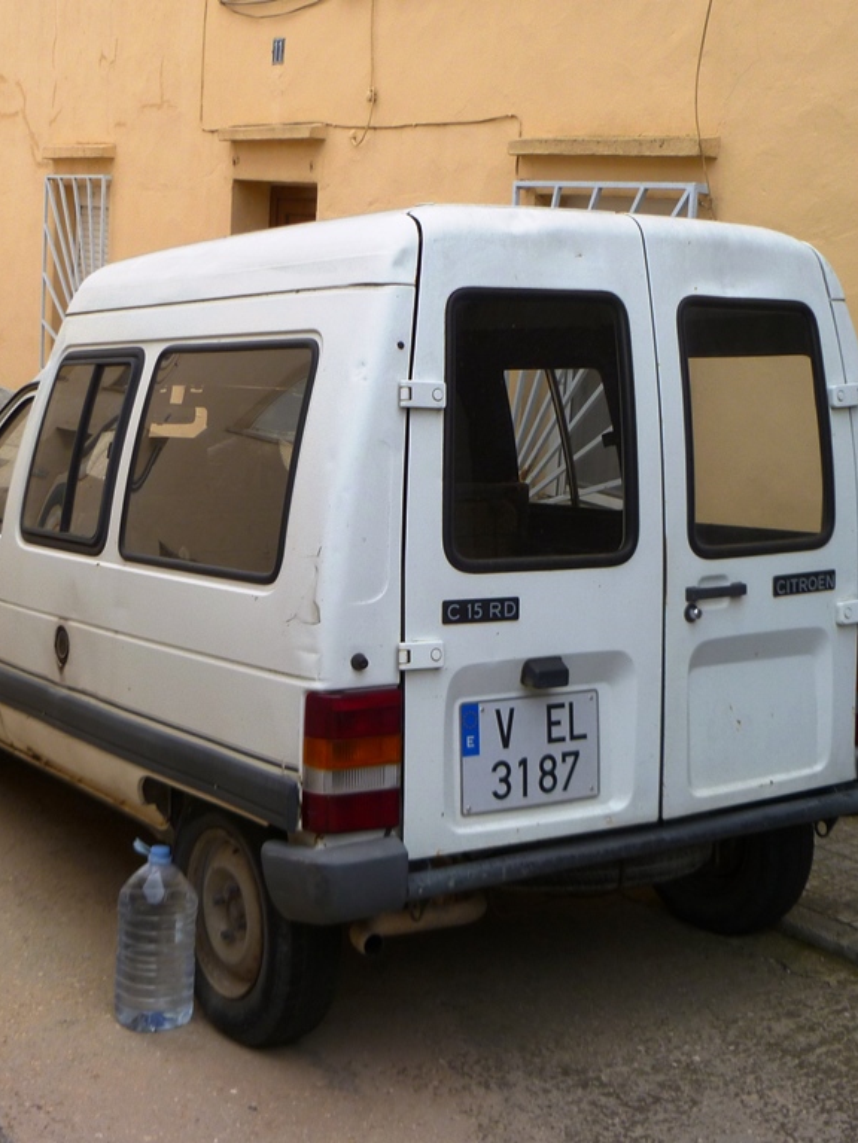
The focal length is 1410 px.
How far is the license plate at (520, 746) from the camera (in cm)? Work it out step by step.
Opposite edges: (459, 753), (599, 753)
Real size ≈ 27.7 cm
Apparent size = 599 − 459 = 140 px
Distance from the camera = focal length × real size / apparent size = 1410 × 27.7 / 140 = 279.0 cm
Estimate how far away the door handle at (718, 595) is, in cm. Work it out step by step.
Opposite edges: (684, 617), (746, 585)
Real size ≈ 14.7 cm
Apparent size = √((746 − 684)² + (617 − 585)²) = 70 px
Distance from the camera = focal length × real size / apparent size = 1410 × 14.7 / 70 = 296.1 cm
